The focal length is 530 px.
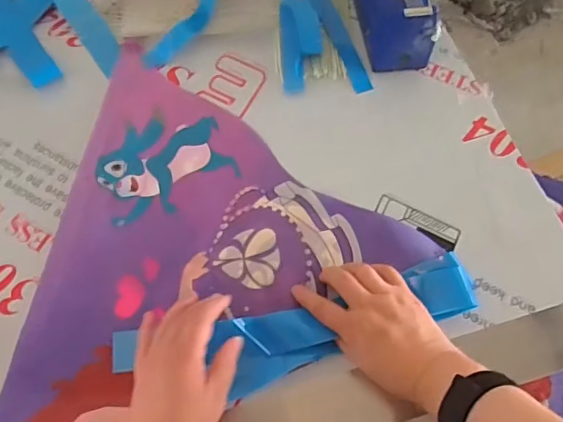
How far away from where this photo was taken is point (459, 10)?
1283 millimetres

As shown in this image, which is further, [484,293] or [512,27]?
[512,27]

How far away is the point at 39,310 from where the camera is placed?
0.525 m

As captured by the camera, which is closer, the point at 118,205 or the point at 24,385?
the point at 24,385

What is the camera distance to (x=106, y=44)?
669mm

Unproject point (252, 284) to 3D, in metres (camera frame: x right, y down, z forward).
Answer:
(-0.031, 0.076, 0.555)

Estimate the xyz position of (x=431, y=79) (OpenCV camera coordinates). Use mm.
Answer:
(188, -166, 670)

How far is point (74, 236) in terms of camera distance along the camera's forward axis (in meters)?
0.552

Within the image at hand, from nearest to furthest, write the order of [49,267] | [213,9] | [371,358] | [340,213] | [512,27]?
[371,358] < [49,267] < [340,213] < [213,9] < [512,27]

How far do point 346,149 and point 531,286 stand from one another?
24.7cm

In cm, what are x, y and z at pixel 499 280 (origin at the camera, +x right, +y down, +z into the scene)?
(22.5, 7.1, 57.0)

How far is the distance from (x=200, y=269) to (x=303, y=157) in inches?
7.44

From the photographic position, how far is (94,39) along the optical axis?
26.27 inches

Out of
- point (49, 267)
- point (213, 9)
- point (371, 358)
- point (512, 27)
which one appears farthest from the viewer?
point (512, 27)

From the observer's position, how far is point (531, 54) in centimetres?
124.4

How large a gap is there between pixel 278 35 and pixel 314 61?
62 mm

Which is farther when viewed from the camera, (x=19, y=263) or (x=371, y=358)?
(x=19, y=263)

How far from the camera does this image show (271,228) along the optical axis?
0.582m

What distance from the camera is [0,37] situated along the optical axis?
2.148 ft

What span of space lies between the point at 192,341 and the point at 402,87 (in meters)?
0.414

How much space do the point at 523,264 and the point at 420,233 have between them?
110 millimetres

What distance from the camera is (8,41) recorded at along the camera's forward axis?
650 mm

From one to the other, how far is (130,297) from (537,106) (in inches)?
41.83
